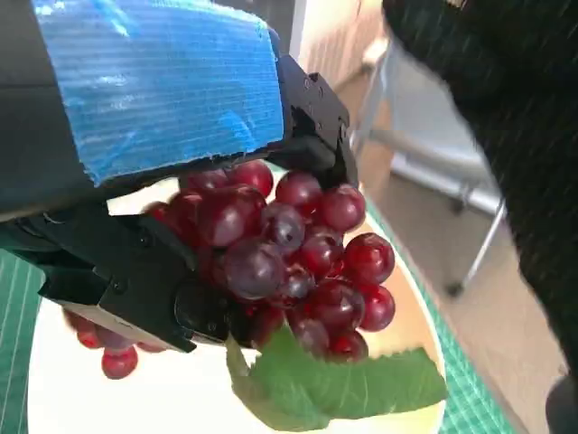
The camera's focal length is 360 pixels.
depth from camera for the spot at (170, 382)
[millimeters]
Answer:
Somewhere near 228 millimeters.
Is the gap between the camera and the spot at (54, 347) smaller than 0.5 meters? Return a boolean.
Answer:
true
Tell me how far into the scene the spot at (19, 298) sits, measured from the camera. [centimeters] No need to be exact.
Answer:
26 centimeters, roughly.
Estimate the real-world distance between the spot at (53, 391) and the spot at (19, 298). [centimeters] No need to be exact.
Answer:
It comes to 12 centimeters.
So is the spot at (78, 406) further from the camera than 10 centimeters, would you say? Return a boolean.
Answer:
true
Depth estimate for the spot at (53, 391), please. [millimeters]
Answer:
Its depth is about 182 millimeters.
